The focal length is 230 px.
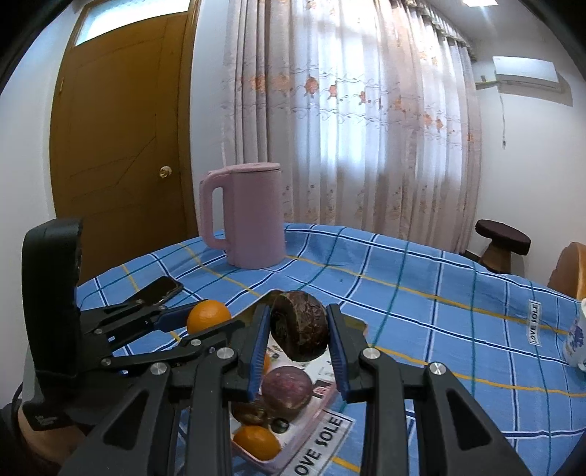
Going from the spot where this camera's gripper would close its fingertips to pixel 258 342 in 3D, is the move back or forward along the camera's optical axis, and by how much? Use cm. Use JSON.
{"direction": "back", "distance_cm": 4.2}

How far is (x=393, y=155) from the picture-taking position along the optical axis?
1.240 metres

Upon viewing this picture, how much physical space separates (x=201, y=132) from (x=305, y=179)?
1.883 feet

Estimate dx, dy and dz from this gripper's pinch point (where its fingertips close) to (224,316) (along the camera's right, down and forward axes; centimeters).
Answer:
(-5.7, 1.3, 3.5)

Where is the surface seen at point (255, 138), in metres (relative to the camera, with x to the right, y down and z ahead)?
(-0.181, -0.514, 0.912)

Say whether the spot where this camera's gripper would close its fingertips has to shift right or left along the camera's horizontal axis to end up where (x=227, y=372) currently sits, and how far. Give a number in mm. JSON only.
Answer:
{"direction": "left", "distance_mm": 26}

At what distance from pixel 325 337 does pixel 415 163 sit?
1617 millimetres

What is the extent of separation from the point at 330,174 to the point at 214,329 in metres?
1.168

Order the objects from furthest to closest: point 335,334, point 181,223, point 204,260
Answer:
point 181,223, point 204,260, point 335,334

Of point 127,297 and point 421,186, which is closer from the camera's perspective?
point 127,297

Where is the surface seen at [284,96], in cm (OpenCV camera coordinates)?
(-5.2, -75.2, 89.4)

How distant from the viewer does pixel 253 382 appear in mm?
72

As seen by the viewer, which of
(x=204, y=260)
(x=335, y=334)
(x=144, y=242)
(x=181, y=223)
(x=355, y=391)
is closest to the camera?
(x=355, y=391)

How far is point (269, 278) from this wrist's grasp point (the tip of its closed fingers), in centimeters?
30.9

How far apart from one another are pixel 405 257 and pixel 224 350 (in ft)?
1.356

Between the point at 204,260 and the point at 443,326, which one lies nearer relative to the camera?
the point at 443,326

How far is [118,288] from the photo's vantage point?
0.348 metres

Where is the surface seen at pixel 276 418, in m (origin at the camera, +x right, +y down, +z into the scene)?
(-0.019, 0.169, 0.182)

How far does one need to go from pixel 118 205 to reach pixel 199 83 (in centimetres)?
69.9

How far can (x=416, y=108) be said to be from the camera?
1.163 metres

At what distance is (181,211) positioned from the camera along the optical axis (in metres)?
1.029

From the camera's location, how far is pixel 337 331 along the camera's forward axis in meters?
0.094

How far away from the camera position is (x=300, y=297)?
0.111 meters

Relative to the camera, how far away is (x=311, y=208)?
45.62 inches

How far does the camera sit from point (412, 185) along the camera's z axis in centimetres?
135.5

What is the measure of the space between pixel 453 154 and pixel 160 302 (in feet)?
7.315

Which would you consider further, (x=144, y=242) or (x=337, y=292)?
(x=144, y=242)
